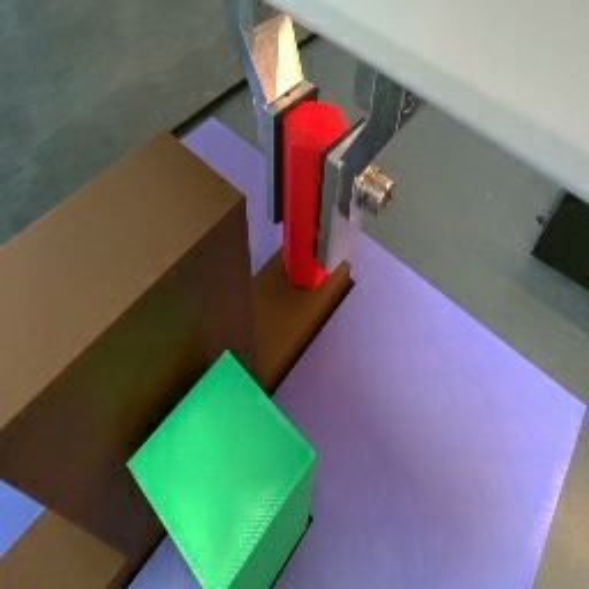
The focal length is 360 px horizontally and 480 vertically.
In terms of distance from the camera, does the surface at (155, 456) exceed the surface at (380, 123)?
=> no
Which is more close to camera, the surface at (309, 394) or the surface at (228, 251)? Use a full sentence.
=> Between the surface at (309, 394) and the surface at (228, 251), the one more in the foreground is the surface at (228, 251).
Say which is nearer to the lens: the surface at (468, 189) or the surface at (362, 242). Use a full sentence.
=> Of the surface at (468, 189) and the surface at (362, 242), the lower depth value goes to the surface at (362, 242).
